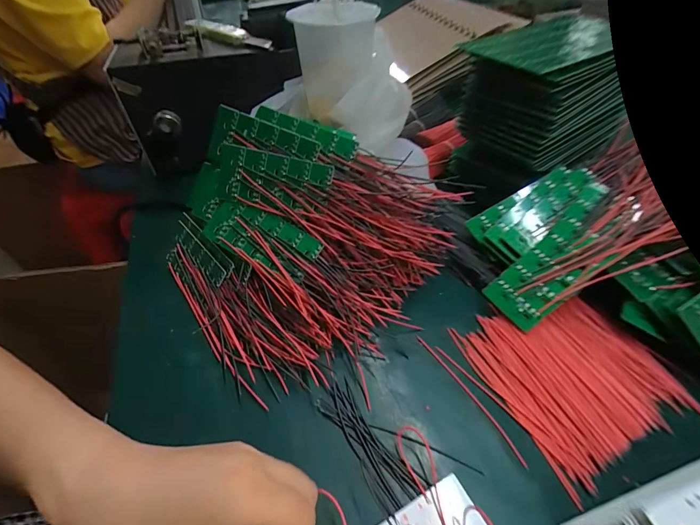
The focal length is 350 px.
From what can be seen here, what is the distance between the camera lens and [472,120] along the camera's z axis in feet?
1.270

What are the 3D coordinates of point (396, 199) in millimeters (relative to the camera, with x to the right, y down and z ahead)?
(40, -54, 301)

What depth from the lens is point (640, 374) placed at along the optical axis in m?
0.267

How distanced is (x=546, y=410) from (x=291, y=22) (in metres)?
0.403

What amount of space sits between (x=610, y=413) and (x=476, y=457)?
100mm

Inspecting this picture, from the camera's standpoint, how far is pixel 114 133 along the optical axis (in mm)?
728

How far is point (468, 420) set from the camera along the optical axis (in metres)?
0.252

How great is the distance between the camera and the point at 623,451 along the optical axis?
22.8 cm

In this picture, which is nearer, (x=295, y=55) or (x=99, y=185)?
(x=295, y=55)

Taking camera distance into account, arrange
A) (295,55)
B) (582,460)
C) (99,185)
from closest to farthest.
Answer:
(582,460)
(295,55)
(99,185)

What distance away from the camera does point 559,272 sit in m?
0.291

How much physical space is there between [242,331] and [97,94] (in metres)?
0.684

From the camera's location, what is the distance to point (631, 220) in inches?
11.23

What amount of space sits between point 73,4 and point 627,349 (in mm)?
885

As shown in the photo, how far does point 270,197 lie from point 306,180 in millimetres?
35

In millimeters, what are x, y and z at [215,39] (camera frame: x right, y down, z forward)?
(-160, -264, 414)

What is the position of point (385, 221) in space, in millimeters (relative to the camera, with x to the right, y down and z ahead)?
(30, -36, 303)

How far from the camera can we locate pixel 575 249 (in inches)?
11.47

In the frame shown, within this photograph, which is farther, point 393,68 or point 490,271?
point 393,68

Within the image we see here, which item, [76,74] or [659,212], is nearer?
[659,212]

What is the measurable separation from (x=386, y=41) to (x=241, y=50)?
16.5 cm

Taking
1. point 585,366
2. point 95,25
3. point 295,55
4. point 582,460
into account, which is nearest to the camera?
point 582,460

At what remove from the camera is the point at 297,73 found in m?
0.440
